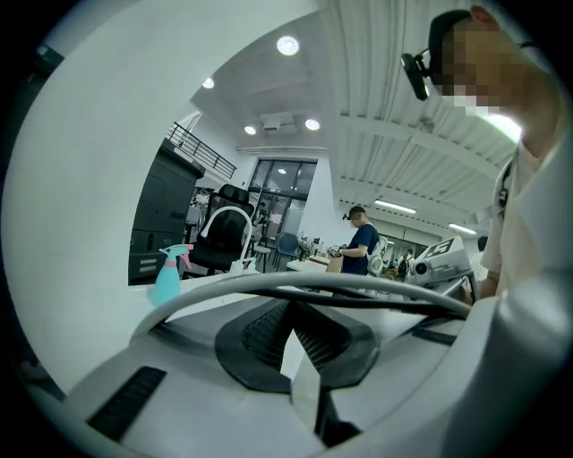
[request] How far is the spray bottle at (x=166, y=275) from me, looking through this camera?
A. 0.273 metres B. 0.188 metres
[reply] A
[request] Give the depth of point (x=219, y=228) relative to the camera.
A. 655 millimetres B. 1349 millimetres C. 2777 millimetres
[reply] B
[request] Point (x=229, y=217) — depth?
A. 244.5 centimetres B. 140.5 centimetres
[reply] B
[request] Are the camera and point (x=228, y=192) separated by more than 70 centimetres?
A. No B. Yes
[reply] B
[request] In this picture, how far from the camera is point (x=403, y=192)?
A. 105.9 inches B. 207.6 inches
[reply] A
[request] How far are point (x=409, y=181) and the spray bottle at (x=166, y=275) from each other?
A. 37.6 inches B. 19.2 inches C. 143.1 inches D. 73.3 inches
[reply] C
